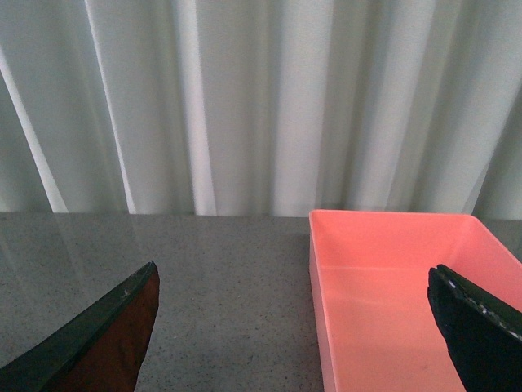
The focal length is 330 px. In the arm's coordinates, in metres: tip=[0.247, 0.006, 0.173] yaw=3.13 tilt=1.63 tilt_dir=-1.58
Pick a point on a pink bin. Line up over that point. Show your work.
Pink bin: at (381, 342)
Spot straight below the gripper: below the image
Error right in the image ≈ 0.138 m
Error up in the image ≈ 0.204 m
Image right, in the arm's axes = (cos(yaw), sin(yaw)) = (cos(3.13), sin(3.13)) = (-1.000, 0.012)
Image up, in the arm's axes = (-sin(yaw), cos(yaw)) = (-0.012, -1.000)
Move = error right × image right + error up × image up = 0.138 × (-1.000, 0.012) + 0.204 × (-0.012, -1.000) = (-0.140, -0.202) m
Goal = tip + move = (0.247, 0.006) + (-0.140, -0.202) = (0.107, -0.196) m
Distance to move = √((-0.140)² + (-0.202)²) = 0.246 m
Lined up already (within 0.02 m)? 0.246 ≥ 0.02, so no
